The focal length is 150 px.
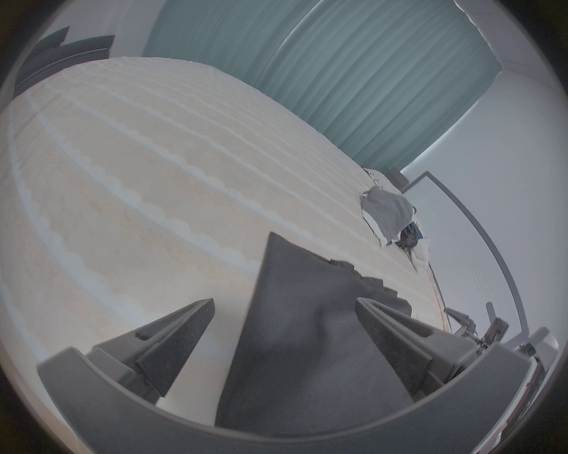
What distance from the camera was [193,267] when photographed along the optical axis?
0.365 feet

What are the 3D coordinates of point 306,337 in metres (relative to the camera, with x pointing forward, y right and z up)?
(0.117, 0.021, -0.097)

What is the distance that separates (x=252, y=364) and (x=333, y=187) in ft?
1.374

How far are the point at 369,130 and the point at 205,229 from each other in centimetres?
167.9

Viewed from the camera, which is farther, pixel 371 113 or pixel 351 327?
pixel 371 113

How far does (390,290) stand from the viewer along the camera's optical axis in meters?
0.247

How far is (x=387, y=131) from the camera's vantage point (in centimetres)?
116.5

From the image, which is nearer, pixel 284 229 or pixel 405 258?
pixel 284 229

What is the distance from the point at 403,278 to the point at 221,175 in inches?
20.97

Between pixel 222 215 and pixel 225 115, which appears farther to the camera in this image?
pixel 225 115

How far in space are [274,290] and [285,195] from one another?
0.156 metres

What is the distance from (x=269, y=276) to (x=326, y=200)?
24.3cm

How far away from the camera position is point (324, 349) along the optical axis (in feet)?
0.381

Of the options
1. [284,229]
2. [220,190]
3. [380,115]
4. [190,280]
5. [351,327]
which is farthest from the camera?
[380,115]

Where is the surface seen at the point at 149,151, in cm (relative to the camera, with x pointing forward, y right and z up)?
(13.7, -16.3, 9.3)

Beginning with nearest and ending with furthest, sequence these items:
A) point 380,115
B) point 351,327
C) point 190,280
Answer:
1. point 190,280
2. point 351,327
3. point 380,115

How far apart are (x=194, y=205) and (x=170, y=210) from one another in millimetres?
25

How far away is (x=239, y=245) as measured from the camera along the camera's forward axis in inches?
5.84

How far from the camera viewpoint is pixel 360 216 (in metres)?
0.415

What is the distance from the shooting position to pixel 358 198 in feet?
1.693

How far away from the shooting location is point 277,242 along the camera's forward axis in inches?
6.63

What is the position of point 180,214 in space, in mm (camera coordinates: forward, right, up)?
(128, -97, 12)

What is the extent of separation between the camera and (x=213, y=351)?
84mm
